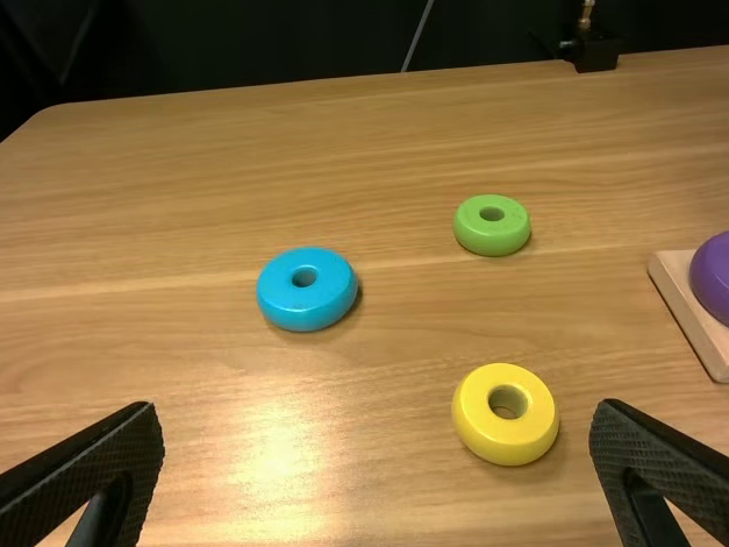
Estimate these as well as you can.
the surface at 665,274 or the surface at 376,471 nearer to camera -> the surface at 376,471
how far away is the surface at 623,200 from the surface at 435,413 -> ~9.3 in
If I'm looking through this camera, how far away is the surface at 424,466? -> ~8.2 in
Estimate the distance from the camera to the surface at 623,200. -> ~13.5 in
Estimate the distance that separates the surface at 65,321 and the surface at 678,514. -> ~13.6 in
